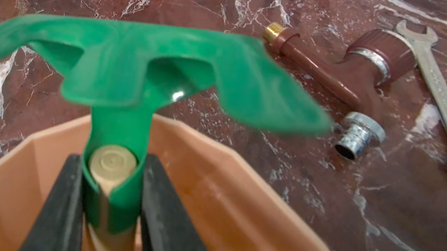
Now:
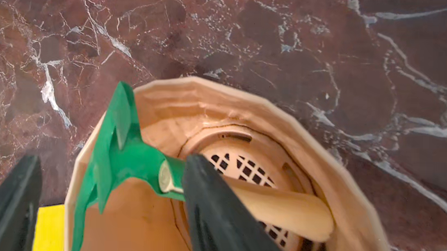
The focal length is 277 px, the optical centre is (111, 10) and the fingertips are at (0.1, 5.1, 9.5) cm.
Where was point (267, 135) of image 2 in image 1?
out of view
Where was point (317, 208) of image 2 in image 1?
out of view
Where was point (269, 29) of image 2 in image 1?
[261, 167]
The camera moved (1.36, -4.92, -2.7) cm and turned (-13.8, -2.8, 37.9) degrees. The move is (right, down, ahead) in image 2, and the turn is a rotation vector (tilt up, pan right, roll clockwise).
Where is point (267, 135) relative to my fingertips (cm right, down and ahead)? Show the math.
In image 1: out of view, so can't triangulate
Depth ≈ 19.5 cm
Right of the camera ≈ 11.1 cm
Down from the camera ≈ 8.2 cm
Offset = (right, down, depth) - fingertips = (11.1, 8.2, 19.5) - (0.1, 5.1, 9.5) = (11.0, 3.1, 10.0) cm
Between the fingers? no
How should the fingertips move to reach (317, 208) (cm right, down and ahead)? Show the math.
In image 1: out of view, so can't triangulate
Depth ≈ 16.0 cm
Right of the camera ≈ 12.0 cm
Down from the camera ≈ 10.7 cm
Offset = (right, down, depth) - fingertips = (12.0, 10.7, 16.0) - (0.1, 5.1, 9.5) = (11.9, 5.6, 6.5) cm
Between the fingers? no
